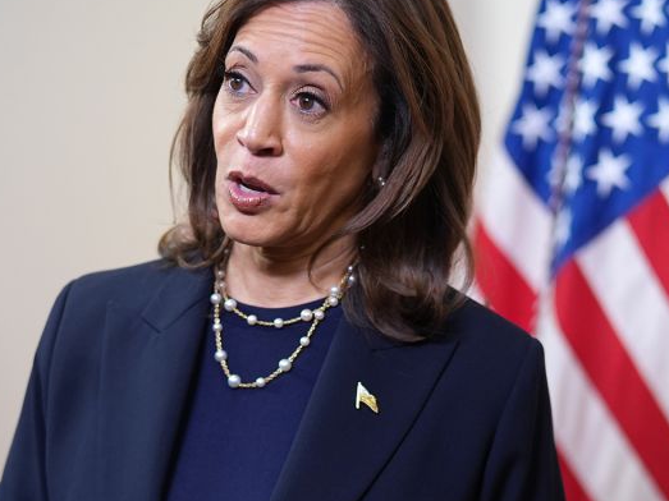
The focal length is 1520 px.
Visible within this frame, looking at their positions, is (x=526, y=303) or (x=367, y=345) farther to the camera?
(x=526, y=303)

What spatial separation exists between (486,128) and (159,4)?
92 centimetres

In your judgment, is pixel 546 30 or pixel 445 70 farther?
pixel 546 30

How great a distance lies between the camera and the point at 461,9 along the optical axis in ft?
10.5

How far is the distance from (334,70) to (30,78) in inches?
77.8

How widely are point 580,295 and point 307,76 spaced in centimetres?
103

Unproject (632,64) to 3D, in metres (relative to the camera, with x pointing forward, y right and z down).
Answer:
(2.50, 0.48, -0.30)

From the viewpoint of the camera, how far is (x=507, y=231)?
2.64 m

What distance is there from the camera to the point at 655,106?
2.46m

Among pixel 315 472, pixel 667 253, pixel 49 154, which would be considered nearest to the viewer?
pixel 315 472

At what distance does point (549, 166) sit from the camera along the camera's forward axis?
2.65 meters

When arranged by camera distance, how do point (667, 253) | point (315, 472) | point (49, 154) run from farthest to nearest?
point (49, 154) > point (667, 253) > point (315, 472)

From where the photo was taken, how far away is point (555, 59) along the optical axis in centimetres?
264

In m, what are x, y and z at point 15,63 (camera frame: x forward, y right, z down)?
(3.37, -0.71, -0.42)

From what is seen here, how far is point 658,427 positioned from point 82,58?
1.68 m

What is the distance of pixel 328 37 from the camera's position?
1.56m

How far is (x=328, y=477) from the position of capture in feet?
4.81

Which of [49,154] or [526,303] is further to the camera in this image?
[49,154]

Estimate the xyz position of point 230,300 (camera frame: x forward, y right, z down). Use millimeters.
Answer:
(1628, -112, 54)

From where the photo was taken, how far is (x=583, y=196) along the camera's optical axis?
8.16ft

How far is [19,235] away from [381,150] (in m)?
1.93

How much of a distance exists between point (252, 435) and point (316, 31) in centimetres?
41

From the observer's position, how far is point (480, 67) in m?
3.14
